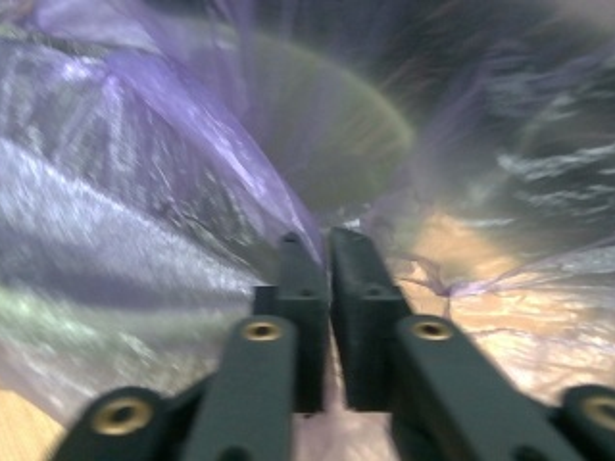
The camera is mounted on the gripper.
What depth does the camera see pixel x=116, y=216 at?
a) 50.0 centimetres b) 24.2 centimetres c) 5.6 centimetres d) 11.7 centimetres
d) 11.7 centimetres
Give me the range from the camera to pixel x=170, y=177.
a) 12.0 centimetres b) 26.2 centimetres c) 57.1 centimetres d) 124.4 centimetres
a) 12.0 centimetres
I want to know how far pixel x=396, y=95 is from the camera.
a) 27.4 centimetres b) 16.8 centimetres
b) 16.8 centimetres
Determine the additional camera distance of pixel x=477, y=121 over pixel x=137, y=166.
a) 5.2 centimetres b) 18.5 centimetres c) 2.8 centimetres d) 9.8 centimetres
a) 5.2 centimetres
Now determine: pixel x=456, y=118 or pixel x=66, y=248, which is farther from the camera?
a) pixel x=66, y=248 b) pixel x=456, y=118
b) pixel x=456, y=118
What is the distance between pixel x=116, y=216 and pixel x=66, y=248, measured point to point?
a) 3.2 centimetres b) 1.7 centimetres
b) 1.7 centimetres
